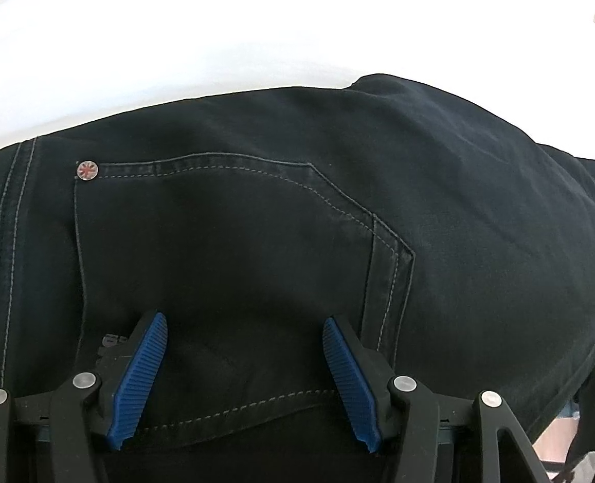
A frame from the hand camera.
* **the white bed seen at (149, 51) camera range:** 22.8 centimetres.
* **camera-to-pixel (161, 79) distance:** 20.7 centimetres.
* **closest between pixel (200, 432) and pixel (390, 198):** Pixel (200, 432).
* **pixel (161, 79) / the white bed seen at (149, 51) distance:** 5.7 centimetres.
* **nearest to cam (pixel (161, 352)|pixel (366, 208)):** Pixel (161, 352).
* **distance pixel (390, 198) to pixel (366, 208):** 1.7 centimetres.
